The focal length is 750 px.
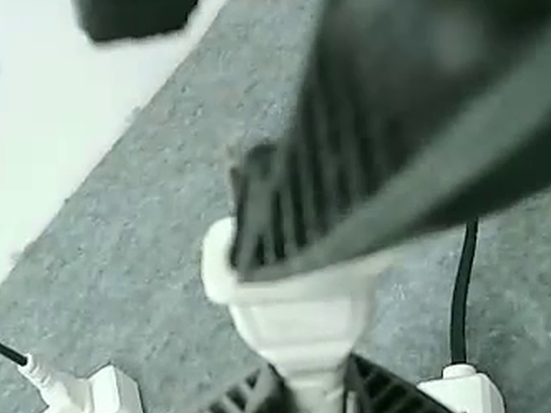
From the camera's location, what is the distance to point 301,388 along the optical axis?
114 mm

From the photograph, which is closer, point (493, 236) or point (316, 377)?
point (316, 377)

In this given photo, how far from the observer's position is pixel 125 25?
0.332ft

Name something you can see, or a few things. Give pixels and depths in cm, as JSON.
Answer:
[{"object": "white plug", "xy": [291, 320], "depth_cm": 9.9}]

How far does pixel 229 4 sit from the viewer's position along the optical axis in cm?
55.8

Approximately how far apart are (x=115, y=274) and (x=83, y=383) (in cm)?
9.5

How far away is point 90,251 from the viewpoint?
0.464m

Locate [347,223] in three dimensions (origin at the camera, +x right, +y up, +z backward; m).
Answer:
(0.007, -0.002, -0.075)

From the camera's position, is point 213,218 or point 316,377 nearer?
point 316,377

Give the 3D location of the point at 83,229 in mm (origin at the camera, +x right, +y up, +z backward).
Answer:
(-117, -15, -484)

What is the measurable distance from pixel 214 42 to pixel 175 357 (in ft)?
0.837

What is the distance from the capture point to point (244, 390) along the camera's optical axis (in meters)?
0.113

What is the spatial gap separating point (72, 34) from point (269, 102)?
0.468 feet

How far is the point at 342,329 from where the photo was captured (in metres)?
0.101

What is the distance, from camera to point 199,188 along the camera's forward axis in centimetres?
43.7

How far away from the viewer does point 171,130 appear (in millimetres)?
496

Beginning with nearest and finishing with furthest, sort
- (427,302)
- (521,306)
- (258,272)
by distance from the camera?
(258,272) < (521,306) < (427,302)

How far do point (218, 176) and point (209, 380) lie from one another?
13.5cm
